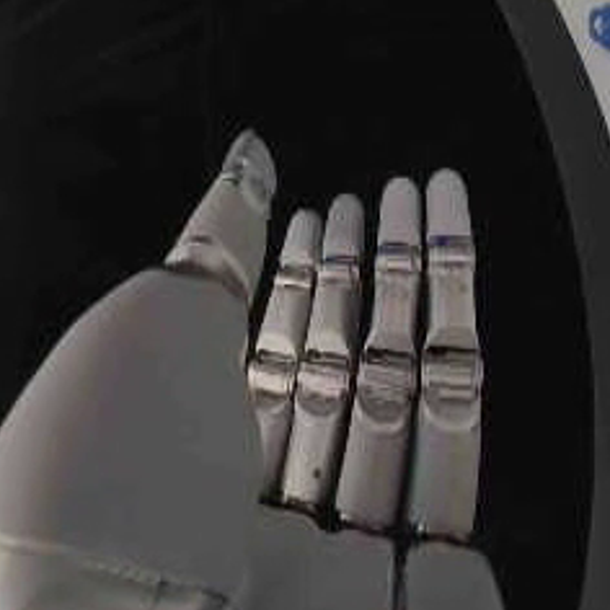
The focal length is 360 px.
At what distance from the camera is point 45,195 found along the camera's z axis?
673 millimetres

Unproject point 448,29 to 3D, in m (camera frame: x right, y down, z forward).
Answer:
(0.332, -0.453, 0.654)

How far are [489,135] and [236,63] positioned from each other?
0.520 meters

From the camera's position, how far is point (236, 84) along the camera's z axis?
2.205ft

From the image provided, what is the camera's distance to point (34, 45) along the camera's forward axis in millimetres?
758

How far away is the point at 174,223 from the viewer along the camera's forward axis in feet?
2.067

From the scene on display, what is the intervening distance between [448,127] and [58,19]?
1.113 metres

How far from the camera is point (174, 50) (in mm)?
700

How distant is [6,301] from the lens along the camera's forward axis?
0.643m

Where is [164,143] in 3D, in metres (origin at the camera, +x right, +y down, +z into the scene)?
(-0.285, -0.276, 0.665)

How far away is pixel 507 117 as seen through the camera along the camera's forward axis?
611mm

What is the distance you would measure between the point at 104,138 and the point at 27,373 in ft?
1.575

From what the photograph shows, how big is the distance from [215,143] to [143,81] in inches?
9.98

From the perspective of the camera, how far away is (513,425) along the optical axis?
512 millimetres

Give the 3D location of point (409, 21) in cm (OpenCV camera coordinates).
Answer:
(25.1, -47.2, 66.4)

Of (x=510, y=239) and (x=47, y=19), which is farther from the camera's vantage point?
(x=47, y=19)

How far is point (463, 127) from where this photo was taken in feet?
2.023

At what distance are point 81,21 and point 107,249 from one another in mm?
628

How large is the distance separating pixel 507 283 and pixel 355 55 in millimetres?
446
